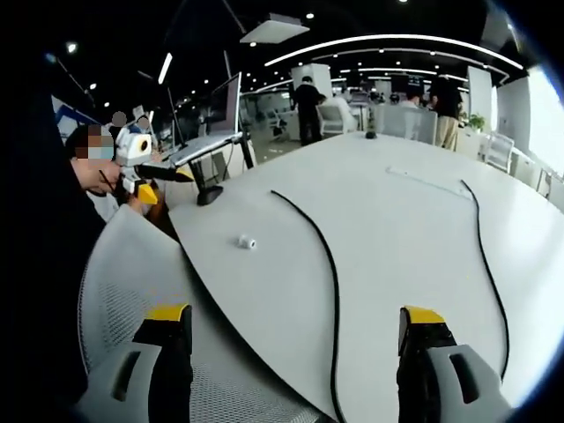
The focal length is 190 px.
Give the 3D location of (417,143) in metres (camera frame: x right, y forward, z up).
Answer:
(0.709, 0.801, 0.422)

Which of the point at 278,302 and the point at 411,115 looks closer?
the point at 278,302

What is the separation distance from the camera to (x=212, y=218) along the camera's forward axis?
0.438m

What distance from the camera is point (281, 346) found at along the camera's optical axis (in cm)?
18.1

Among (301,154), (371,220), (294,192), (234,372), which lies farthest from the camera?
(301,154)

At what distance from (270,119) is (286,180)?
433.4cm

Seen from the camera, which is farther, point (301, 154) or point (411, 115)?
point (411, 115)

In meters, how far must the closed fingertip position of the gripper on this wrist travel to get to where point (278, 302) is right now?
0.121

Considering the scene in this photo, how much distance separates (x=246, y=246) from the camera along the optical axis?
1.111ft

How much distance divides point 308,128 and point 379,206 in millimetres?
3363

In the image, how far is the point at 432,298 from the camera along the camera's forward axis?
184 mm

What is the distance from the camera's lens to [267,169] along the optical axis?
2.176 ft

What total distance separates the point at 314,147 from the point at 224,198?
0.527 metres

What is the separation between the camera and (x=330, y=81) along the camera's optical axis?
426.8cm

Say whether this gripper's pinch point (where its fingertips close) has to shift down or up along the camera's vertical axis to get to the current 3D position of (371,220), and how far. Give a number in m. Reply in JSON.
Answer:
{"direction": "up", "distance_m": 0.058}

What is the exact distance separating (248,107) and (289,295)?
5.569 m

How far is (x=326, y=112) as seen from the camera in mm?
2482

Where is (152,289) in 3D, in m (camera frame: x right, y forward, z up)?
(-0.200, 0.205, -0.103)

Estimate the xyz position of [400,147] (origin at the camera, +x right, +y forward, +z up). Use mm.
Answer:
(533, 740, 344)

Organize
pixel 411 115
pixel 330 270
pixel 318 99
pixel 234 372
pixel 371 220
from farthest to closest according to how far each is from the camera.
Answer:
pixel 318 99, pixel 411 115, pixel 371 220, pixel 330 270, pixel 234 372

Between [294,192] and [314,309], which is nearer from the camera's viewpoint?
[314,309]

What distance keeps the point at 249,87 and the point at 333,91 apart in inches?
96.47

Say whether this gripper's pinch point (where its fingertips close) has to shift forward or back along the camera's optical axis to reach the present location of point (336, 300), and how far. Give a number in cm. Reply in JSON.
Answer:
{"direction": "forward", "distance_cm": 9.6}

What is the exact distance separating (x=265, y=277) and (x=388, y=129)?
49.01 inches

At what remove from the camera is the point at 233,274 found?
0.285 metres

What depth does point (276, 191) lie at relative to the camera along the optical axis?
1.655ft

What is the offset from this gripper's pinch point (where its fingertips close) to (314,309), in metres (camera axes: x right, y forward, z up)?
(0.027, 0.091, -0.054)
